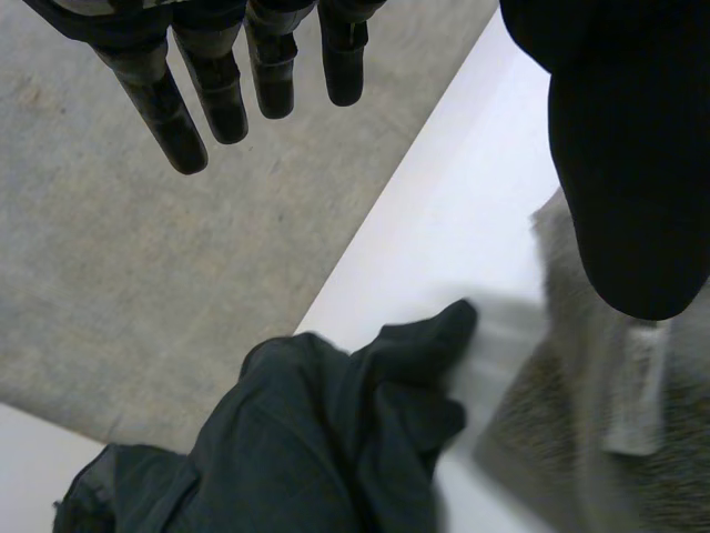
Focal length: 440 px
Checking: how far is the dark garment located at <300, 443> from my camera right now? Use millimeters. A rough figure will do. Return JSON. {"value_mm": 196}
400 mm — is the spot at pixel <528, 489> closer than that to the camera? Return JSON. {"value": true}
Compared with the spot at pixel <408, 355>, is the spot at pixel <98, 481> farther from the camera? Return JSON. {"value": true}
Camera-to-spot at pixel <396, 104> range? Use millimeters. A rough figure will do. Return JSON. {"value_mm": 624}
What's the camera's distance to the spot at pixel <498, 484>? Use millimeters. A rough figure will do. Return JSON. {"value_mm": 199}
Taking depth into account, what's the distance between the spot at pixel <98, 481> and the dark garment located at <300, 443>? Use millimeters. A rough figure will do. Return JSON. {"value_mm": 217}
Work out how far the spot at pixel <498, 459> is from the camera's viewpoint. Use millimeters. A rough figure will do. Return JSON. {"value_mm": 207}
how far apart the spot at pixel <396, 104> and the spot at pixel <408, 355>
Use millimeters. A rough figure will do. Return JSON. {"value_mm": 477}
